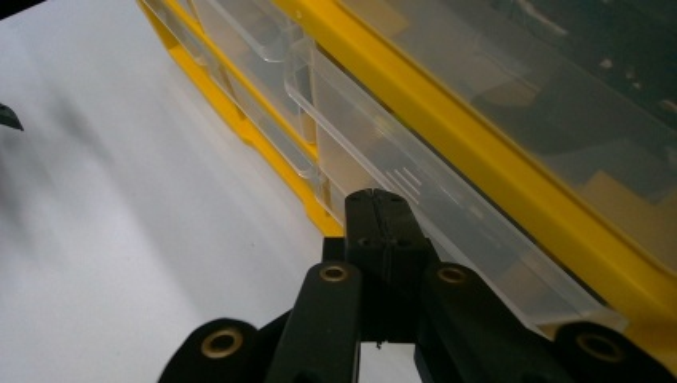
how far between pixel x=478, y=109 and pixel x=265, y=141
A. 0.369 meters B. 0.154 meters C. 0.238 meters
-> C
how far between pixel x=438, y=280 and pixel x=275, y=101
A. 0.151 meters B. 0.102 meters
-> A
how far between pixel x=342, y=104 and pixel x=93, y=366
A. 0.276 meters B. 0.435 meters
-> A
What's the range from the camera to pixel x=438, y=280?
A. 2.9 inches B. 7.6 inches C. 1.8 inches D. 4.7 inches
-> A
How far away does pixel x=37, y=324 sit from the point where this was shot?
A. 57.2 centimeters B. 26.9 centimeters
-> B
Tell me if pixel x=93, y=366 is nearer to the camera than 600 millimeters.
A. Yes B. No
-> A
